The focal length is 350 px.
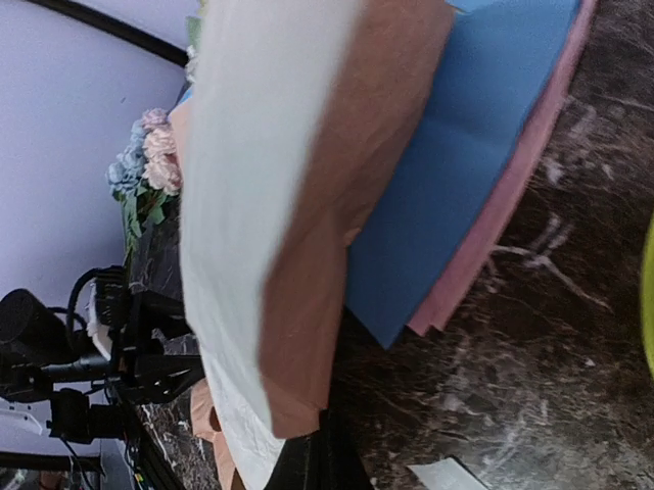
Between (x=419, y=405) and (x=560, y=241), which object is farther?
(x=419, y=405)

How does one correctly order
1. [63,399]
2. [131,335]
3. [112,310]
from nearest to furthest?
1. [112,310]
2. [131,335]
3. [63,399]

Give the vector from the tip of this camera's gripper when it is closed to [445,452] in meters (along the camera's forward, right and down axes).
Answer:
(0.069, 0.070, 0.063)

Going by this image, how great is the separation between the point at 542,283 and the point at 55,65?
87.2 centimetres

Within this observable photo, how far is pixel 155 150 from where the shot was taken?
0.49 metres

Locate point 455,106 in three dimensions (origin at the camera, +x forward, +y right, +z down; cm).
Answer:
(20.2, 8.9, -8.9)

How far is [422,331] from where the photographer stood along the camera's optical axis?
0.636 feet

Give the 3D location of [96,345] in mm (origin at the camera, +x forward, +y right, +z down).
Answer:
(272, -205, 93)

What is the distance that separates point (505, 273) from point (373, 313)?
8.7 cm

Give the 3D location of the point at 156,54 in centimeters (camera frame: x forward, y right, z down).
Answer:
(68.4, -38.0, -45.1)

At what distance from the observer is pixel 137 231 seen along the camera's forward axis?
521mm

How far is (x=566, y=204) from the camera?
14.8cm

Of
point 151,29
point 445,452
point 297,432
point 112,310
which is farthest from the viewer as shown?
point 151,29

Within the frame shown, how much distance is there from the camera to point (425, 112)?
218 millimetres

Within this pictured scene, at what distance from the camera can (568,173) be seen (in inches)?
5.89

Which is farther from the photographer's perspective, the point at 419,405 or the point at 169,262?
the point at 169,262

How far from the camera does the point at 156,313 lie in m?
0.33

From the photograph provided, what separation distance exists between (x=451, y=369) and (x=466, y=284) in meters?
0.05

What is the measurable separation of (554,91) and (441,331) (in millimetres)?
156

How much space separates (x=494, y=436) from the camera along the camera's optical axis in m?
0.15

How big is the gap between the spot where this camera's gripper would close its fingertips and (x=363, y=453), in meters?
0.14

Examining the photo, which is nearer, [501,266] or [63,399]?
[501,266]

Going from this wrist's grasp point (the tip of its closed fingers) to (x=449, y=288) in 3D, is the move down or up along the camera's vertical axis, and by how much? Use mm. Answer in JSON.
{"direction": "up", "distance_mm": 28}

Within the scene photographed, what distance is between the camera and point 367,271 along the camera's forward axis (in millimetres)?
229

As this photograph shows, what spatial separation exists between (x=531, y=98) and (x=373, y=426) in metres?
0.22

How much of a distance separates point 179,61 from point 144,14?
0.522ft

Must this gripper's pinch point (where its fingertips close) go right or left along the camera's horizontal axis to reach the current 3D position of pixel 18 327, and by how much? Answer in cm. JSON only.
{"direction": "left", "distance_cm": 26.0}
